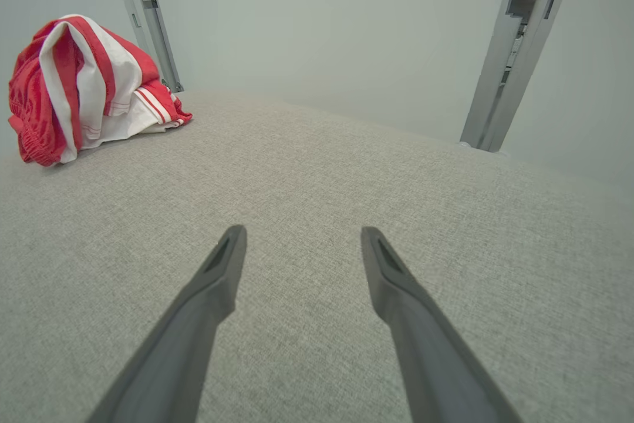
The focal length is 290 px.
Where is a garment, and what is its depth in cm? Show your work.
Pixel: (90, 97)
Opposite edges: (10, 107), (152, 61)
Apparent size = √((152 - 10)² + (107 - 61)²) = 149 px
Real size ≈ 17.6 cm
Depth = focal length · real size / apparent size = 290 · 17.6 / 149 = 34.3 cm
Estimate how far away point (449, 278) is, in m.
0.18
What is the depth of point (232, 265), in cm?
9.0
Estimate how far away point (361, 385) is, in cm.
13.8
